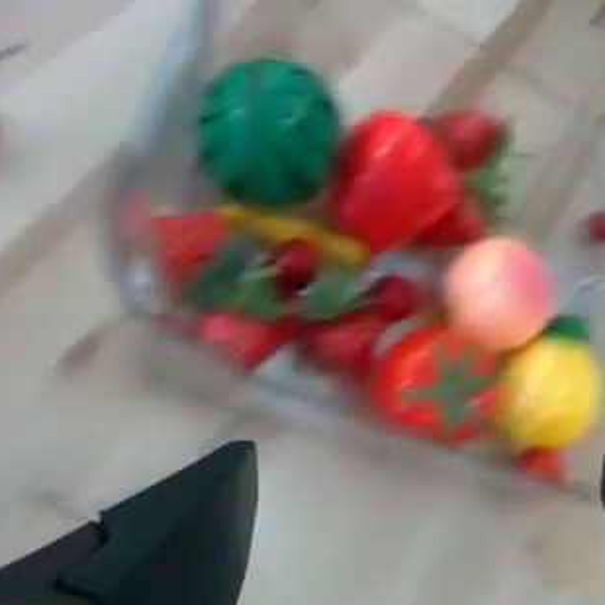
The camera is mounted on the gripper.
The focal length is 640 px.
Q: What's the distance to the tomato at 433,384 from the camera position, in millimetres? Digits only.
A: 256
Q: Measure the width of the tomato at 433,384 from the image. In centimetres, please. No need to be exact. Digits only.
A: 5
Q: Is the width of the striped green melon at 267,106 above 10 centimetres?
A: No
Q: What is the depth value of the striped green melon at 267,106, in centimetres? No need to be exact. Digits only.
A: 24
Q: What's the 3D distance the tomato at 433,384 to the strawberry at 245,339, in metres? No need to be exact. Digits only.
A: 0.08
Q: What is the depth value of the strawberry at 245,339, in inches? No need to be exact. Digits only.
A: 10
